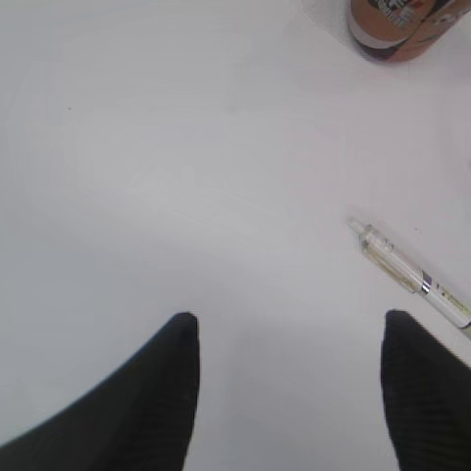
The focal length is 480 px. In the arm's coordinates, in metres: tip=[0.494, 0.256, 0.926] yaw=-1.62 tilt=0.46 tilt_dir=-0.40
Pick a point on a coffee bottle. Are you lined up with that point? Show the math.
Coffee bottle: pixel (394, 29)
Spot straight below the gripper: (241, 290)
Error right in the image: about 0.075 m
Error up in the image: about 0.140 m
Image right, in the arm's axes = (cos(yaw), sin(yaw)) = (cos(-1.62), sin(-1.62)) = (-0.049, -0.999)
Image up, in the arm's axes = (-sin(yaw), cos(yaw)) = (0.999, -0.049)
Move = error right * image right + error up * image up = 0.075 * (-0.049, -0.999) + 0.140 * (0.999, -0.049) = (0.136, -0.082) m
Goal = tip + move = (0.494, 0.256) + (0.136, -0.082) = (0.630, 0.174) m
Length of the move = sqrt(0.136^2 + (-0.082)^2) = 0.159 m
Lined up (within 0.02 m)? 0.159 >= 0.02, so no
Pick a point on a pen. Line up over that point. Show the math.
Pen: pixel (377, 247)
Spot straight below the gripper: (241, 290)
Error right in the image: about 0.079 m
Error up in the image: about 0.025 m
Image right, in the arm's axes = (cos(yaw), sin(yaw)) = (cos(-1.62), sin(-1.62)) = (-0.049, -0.999)
Image up, in the arm's axes = (-sin(yaw), cos(yaw)) = (0.999, -0.049)
Move = error right * image right + error up * image up = 0.079 * (-0.049, -0.999) + 0.025 * (0.999, -0.049) = (0.021, -0.080) m
Goal = tip + move = (0.494, 0.256) + (0.021, -0.080) = (0.515, 0.176) m
Length of the move = sqrt(0.021^2 + (-0.080)^2) = 0.083 m
Lined up already (within 0.02 m)? 0.083 >= 0.02, so no
